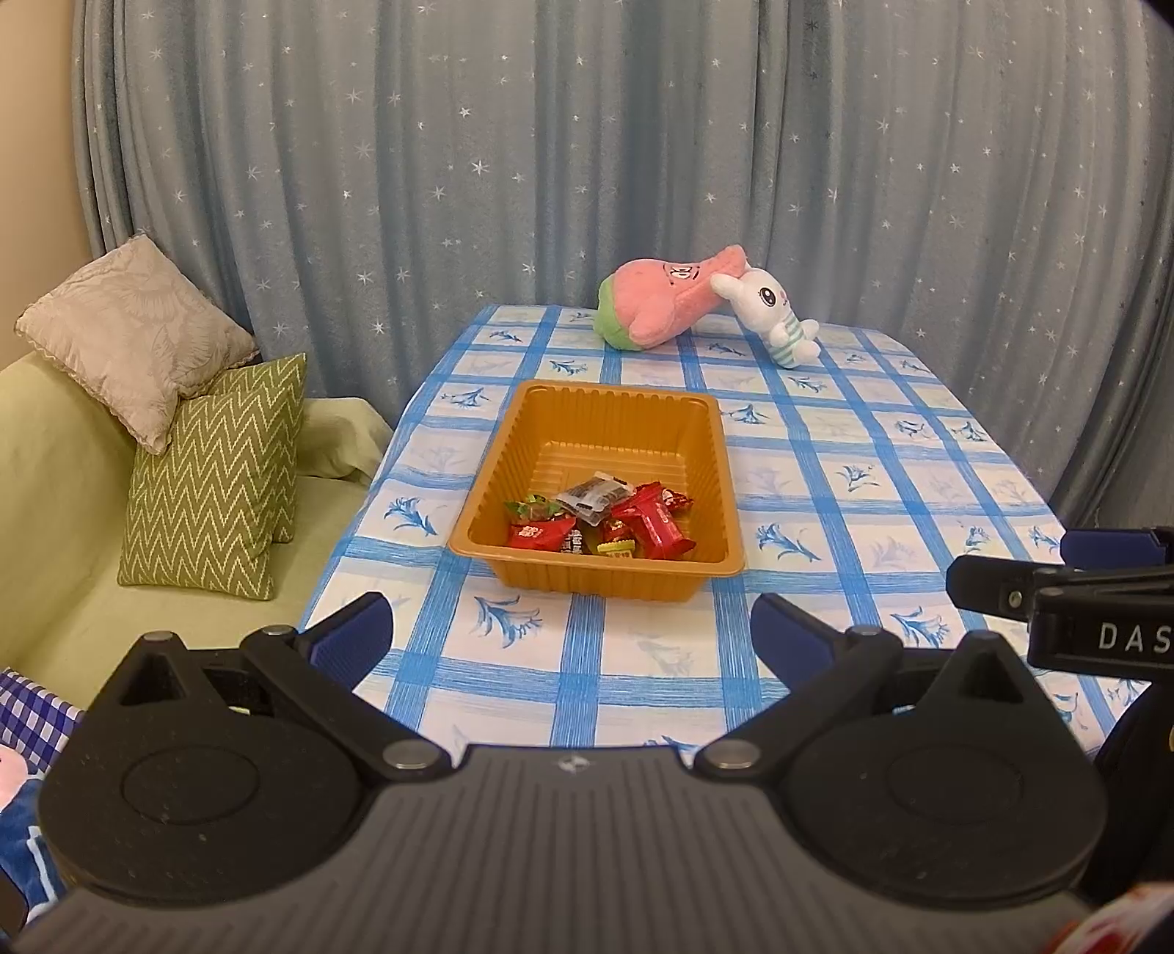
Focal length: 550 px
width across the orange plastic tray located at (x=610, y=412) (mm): 212
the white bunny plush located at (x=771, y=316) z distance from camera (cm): 72.2
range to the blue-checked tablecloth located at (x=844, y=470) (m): 0.567
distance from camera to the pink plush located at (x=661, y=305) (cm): 74.1
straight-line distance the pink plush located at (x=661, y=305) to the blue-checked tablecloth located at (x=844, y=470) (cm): 34.2
